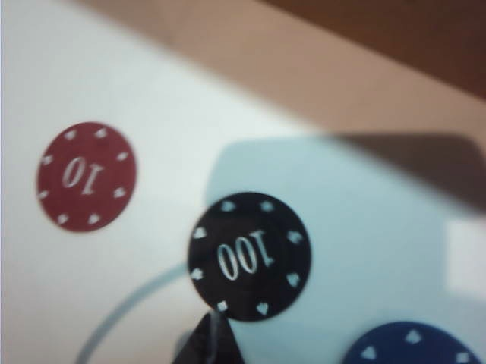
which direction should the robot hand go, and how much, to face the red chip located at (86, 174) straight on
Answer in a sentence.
Pointing the fingers straight at the red chip located at (86, 174) calls for a shift of 1.9 in to the left and 0.8 in up.
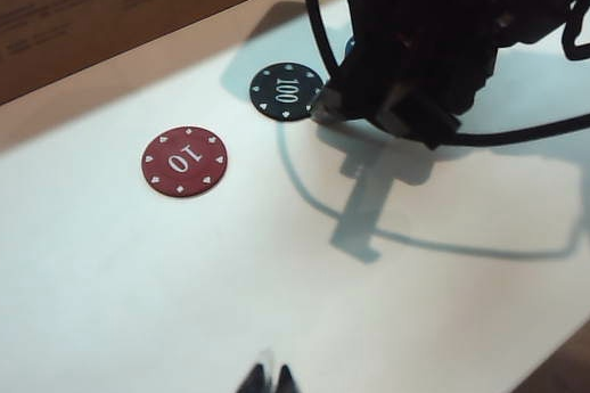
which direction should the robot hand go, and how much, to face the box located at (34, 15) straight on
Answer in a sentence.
Pointing the fingers straight at the box located at (34, 15) calls for a shift of 4.7 in to the left and 1.2 in up.
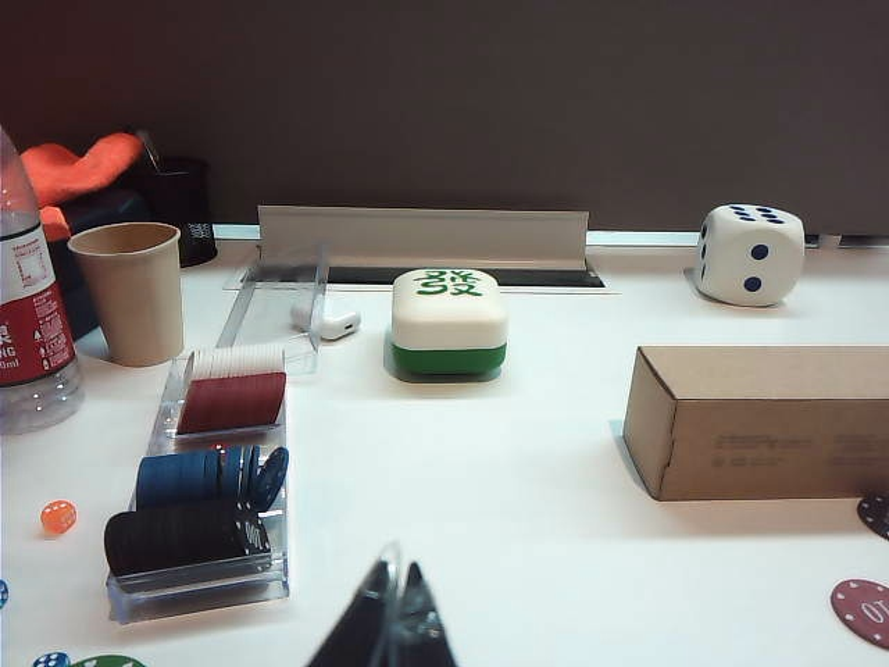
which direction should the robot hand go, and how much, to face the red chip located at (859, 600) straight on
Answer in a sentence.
Pointing the fingers straight at the red chip located at (859, 600) calls for a shift of 7.8 in to the right and 6.9 in down.
